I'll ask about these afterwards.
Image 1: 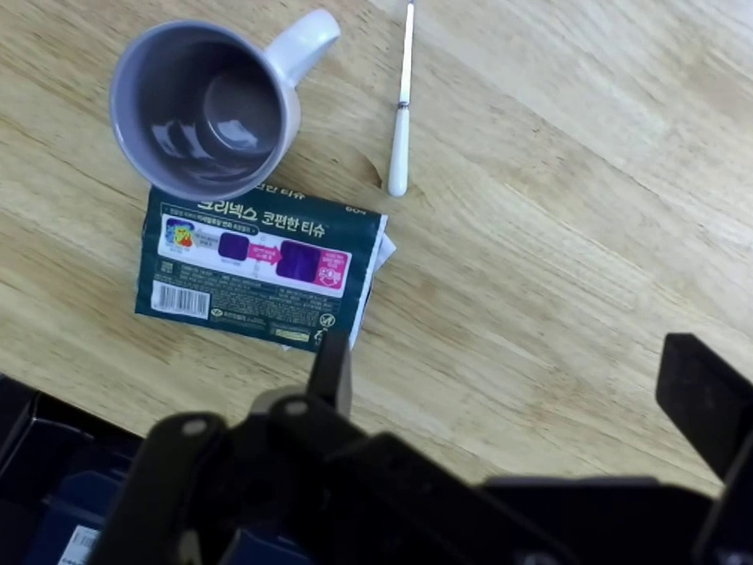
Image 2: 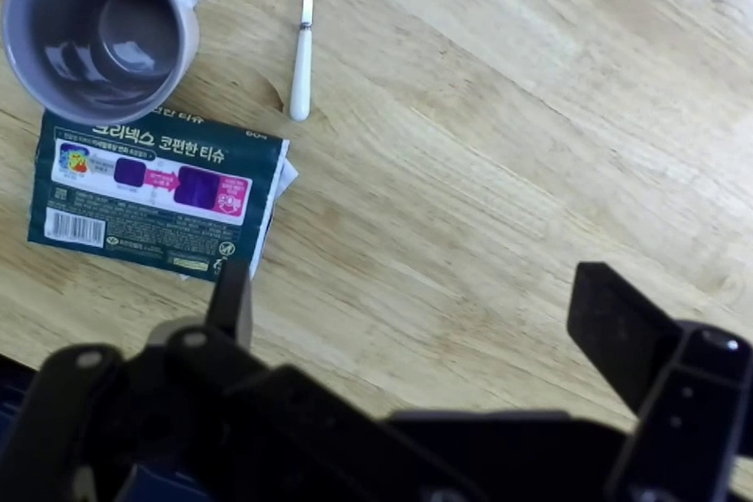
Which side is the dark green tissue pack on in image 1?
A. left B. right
A.
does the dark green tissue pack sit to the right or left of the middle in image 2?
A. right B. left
B.
